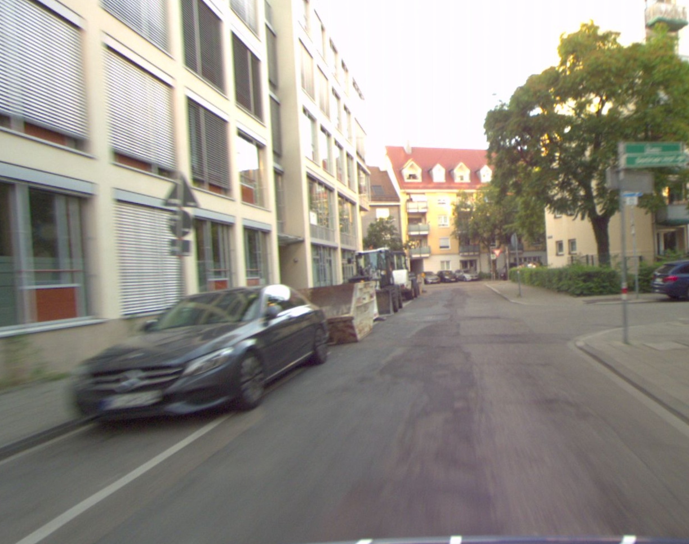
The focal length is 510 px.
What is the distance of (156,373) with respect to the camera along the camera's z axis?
5.54 meters

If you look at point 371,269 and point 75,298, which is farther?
point 371,269

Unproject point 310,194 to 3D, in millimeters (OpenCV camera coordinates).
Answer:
(-1291, -3748, 26036)

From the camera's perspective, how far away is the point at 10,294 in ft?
31.3

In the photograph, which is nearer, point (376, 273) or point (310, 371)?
point (310, 371)

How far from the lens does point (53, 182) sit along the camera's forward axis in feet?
34.0

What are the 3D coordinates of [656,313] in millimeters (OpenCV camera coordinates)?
(8532, 1119, 12458)

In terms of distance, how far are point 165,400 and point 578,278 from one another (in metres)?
18.7

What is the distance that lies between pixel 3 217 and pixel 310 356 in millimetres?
5456

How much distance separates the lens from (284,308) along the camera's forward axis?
8041mm

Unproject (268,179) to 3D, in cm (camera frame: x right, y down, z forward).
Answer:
(-252, -343, 2031)

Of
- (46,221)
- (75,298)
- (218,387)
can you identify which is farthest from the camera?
(46,221)

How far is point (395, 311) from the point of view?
18714 millimetres

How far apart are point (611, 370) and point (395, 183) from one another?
203 ft

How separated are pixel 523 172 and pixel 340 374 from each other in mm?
21956

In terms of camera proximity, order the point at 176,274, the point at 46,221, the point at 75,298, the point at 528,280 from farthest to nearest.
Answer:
the point at 528,280 → the point at 176,274 → the point at 46,221 → the point at 75,298

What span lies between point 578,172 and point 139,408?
21763mm

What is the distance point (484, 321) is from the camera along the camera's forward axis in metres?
13.4

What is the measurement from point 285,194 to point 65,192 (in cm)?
1508

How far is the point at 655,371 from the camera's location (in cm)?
609

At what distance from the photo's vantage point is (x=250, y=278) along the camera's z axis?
18547 mm

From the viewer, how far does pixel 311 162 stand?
85.0 ft

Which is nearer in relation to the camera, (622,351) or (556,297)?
(622,351)
